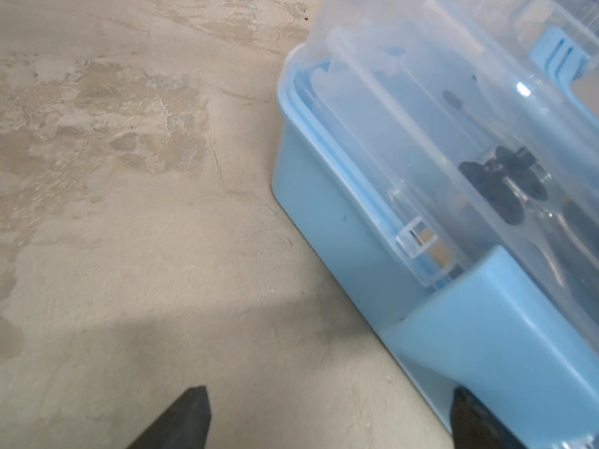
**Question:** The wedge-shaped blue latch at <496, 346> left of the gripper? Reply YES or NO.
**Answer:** NO

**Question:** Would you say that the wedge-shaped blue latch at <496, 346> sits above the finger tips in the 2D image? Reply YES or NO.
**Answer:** YES

